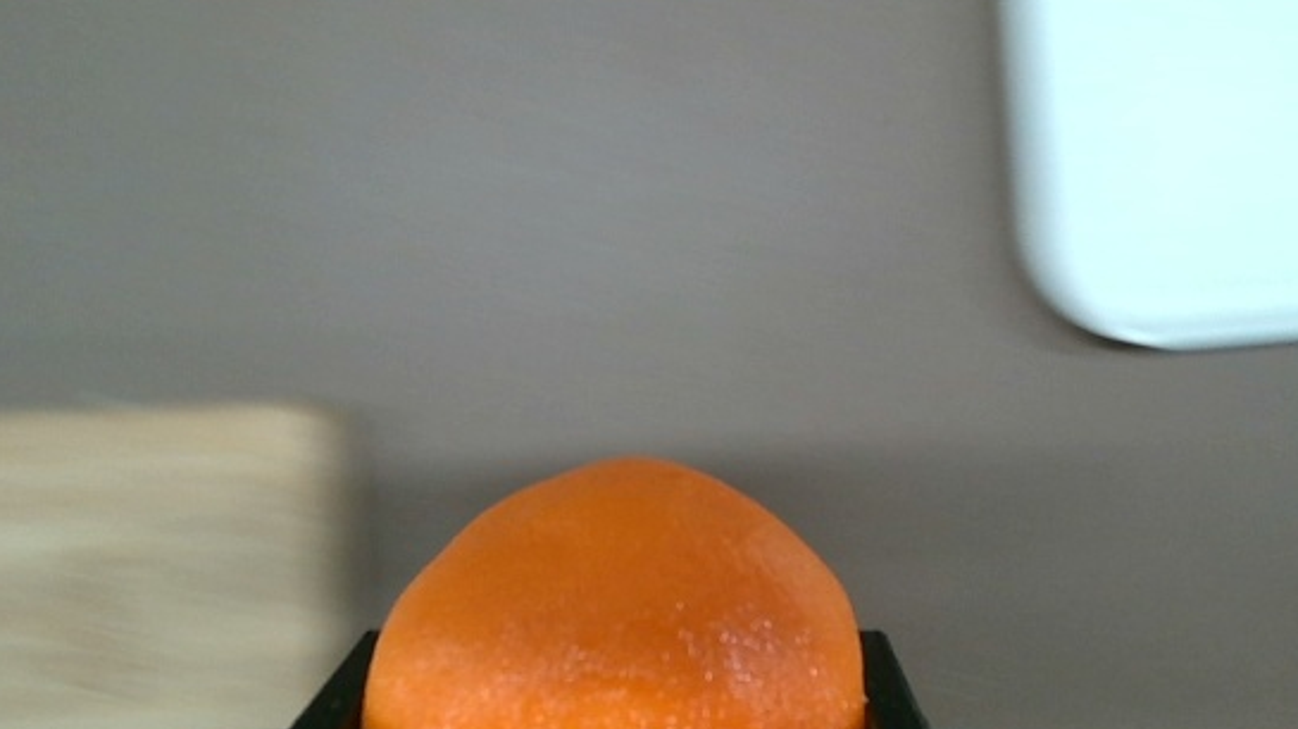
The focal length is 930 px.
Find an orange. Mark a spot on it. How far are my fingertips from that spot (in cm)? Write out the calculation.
Where the fingertips would meet: pixel (623, 666), depth ≈ 16.4 cm
Orange: pixel (618, 677), depth ≈ 11.2 cm
Ahead = object depth - fingertip depth = 11.2 - 16.4 = -5.2 cm
Right of the fingertips ≈ 0.3 cm
Down from the fingertips ≈ -1.8 cm
Distance = sqrt(ahead^2 + right^2 + down^2) = sqrt((-5.2)^2 + 0.3^2 + (-1.8)^2) = 5.5 cm
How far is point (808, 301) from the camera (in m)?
0.258
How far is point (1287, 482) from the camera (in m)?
0.267
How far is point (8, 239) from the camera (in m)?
0.241
